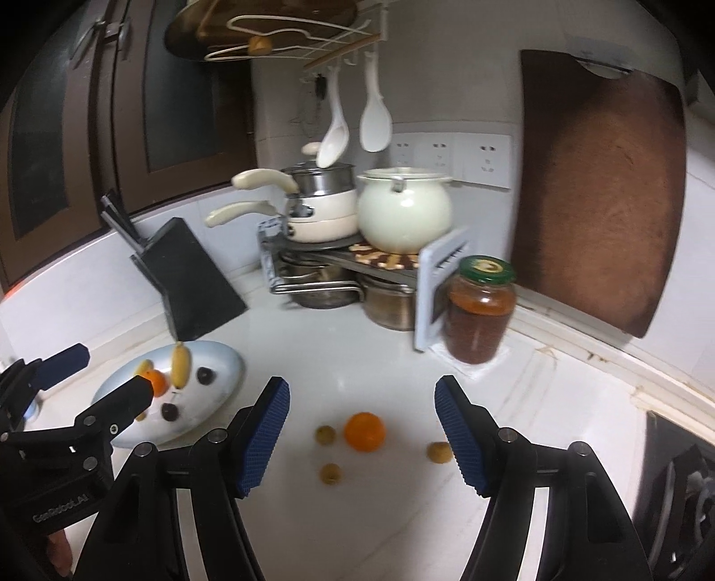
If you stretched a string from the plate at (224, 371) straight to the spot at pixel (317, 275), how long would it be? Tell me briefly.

Around 0.240 metres, point to point.

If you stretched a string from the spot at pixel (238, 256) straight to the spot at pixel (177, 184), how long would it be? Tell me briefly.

Around 0.238 metres, point to point.

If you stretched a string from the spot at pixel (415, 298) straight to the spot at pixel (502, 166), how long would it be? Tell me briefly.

Around 0.266 metres, point to point.

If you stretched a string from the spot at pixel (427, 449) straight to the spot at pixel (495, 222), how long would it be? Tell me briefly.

Around 0.371 metres, point to point.

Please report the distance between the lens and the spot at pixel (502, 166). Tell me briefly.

Approximately 0.359 metres.

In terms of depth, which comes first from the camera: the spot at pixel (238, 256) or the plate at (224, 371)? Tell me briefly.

Closer: the plate at (224, 371)

